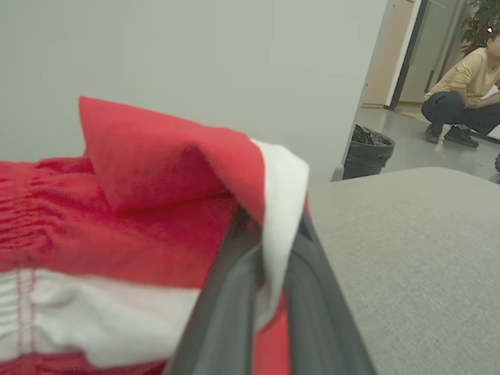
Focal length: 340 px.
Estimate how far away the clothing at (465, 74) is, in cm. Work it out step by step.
Real span ≈ 34.2 cm
Opposite edges: (463, 59), (471, 101)
Apparent span = √((471 - 463)² + (101 - 59)²) = 43 px
Depth = focal length · real span / apparent span = 340 · 34.2 / 43 = 270.4 cm
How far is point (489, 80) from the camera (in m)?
2.618
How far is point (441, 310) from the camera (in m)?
0.303
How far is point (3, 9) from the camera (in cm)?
46.0
